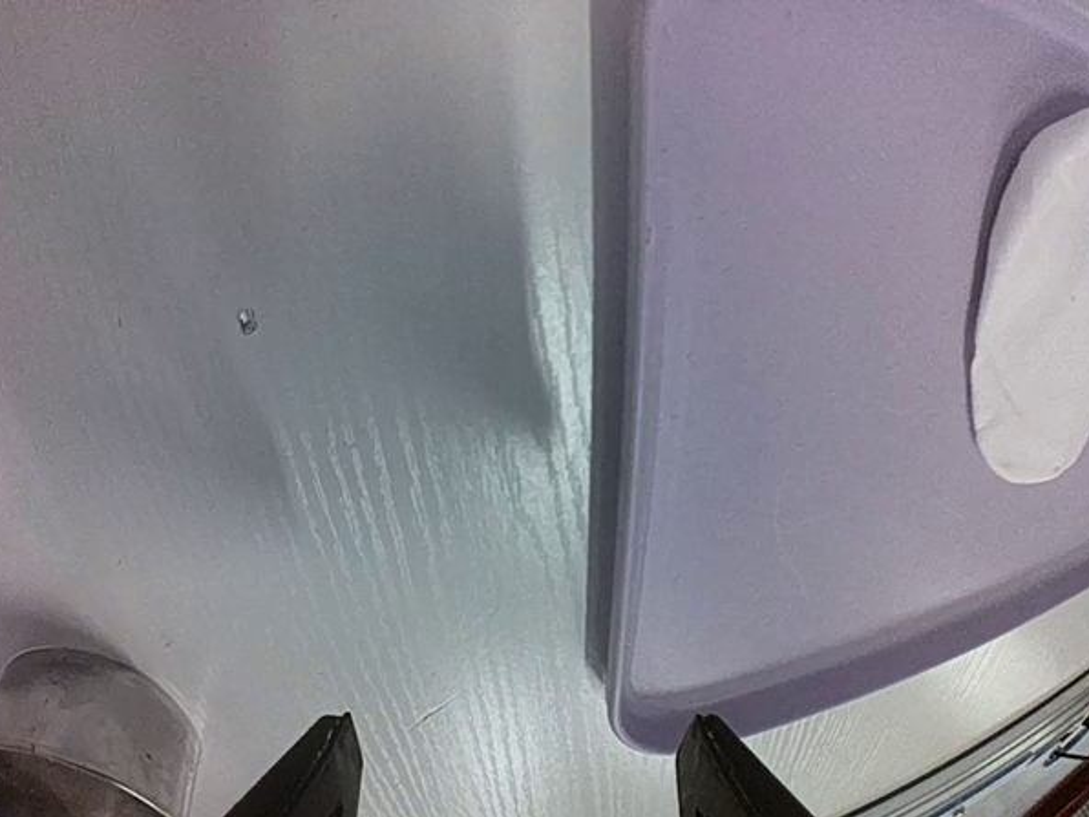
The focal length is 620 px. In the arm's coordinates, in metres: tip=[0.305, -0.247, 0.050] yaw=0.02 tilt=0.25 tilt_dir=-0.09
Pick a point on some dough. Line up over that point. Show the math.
Dough: at (1047, 373)
Going straight down, the gripper lands at: (475, 559)
Offset right in the picture ~ 0.175 m
Offset up in the picture ~ 0.036 m
Picture right, in the arm's axes = (cos(yaw), sin(yaw)) = (cos(0.02), sin(0.02)) = (1.000, 0.020)
Picture up, in the arm's axes = (-sin(yaw), cos(yaw)) = (-0.020, 1.000)
Move = offset right * picture right + offset up * picture up = 0.175 * (1.000, 0.020) + 0.036 * (-0.020, 1.000) = (0.174, 0.039) m
Target = tip + move = (0.305, -0.247) + (0.174, 0.039) = (0.479, -0.208) m
Length of the move = sqrt(0.174**2 + 0.039**2) = 0.178 m
Lined up before the move (within 0.02 m)? 0.178 >= 0.02, so no
